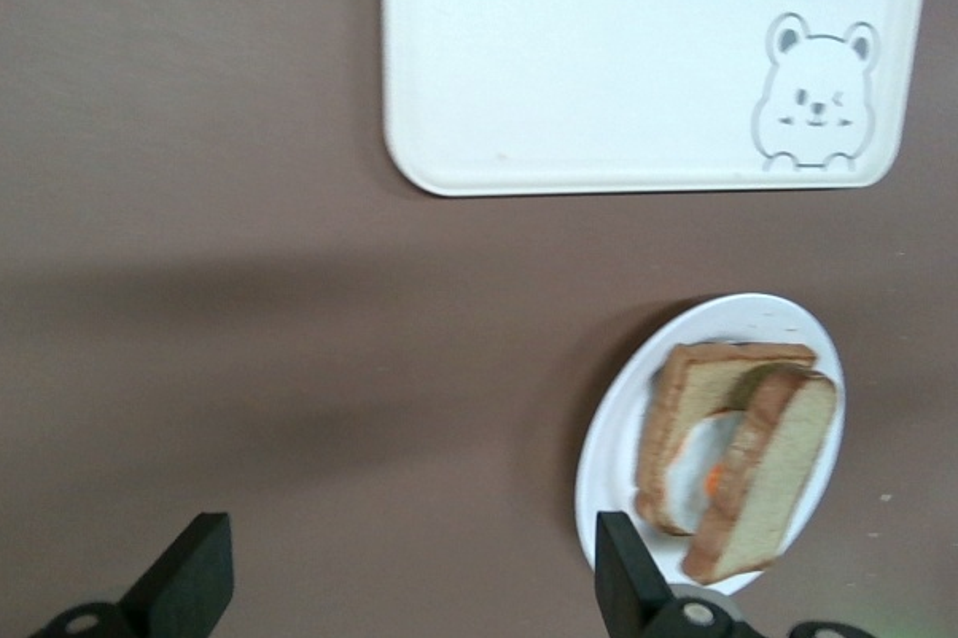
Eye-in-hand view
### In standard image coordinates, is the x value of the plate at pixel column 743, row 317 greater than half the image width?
yes

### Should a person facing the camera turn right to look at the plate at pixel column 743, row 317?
no

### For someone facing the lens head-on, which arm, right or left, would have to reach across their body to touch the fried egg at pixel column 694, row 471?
right

